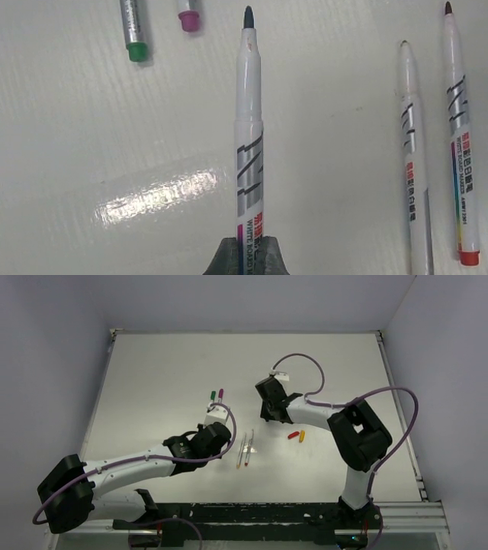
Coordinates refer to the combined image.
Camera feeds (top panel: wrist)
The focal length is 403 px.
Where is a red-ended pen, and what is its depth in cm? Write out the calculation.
Position in the image: (458, 143)
Endpoints: (450, 3), (470, 265)
Size in the image = √((470 - 450)² + (265 - 3)²) = 263 px
Physical size ≈ 13.5 cm
Distance = focal length × physical size / size in the image = 403 × 13.5 / 263 = 20.7 cm
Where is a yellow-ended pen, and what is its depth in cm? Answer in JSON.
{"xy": [412, 175], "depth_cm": 20.4}
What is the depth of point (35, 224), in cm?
21.8
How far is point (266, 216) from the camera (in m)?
0.213
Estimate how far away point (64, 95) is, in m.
0.215
